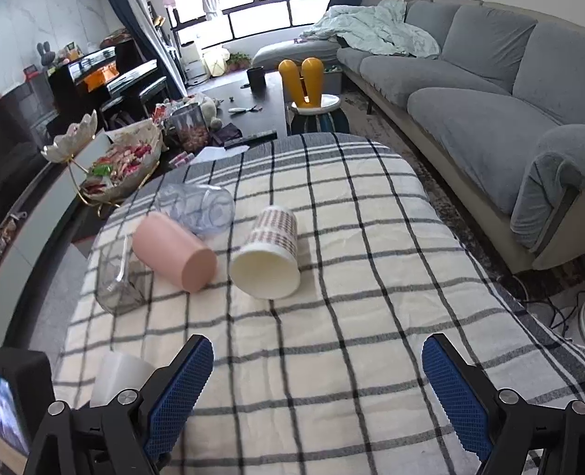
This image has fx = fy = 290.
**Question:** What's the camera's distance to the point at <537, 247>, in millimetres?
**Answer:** 469 millimeters

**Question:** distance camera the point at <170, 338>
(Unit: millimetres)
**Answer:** 293 millimeters

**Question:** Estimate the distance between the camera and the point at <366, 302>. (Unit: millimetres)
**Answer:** 280 millimeters

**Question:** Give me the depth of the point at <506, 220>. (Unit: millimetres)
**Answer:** 579 millimeters

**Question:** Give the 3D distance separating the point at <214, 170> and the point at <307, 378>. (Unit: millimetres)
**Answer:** 424 millimeters

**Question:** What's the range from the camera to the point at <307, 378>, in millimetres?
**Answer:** 238 millimeters

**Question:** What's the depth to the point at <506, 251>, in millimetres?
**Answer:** 605 millimeters

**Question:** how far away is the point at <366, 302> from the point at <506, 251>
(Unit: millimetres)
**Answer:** 590 millimeters

